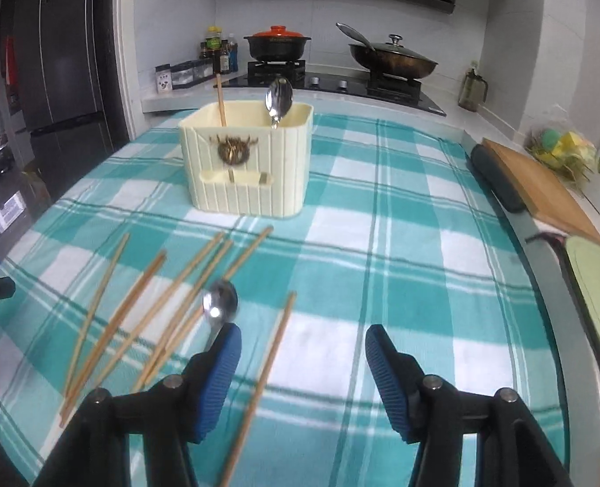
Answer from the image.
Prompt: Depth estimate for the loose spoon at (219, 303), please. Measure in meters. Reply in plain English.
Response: The loose spoon at (219, 303) has a depth from the camera of 0.236 meters.

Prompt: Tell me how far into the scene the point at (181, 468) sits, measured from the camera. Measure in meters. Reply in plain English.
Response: The distance from the camera to the point at (181, 468) is 0.041 meters.

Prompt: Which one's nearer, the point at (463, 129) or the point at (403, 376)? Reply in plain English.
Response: Comparing the point at (463, 129) and the point at (403, 376), the smaller distance from the camera belongs to the point at (403, 376).

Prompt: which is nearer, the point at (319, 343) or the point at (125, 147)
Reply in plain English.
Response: Between the point at (319, 343) and the point at (125, 147), the one that comes first in depth is the point at (319, 343).

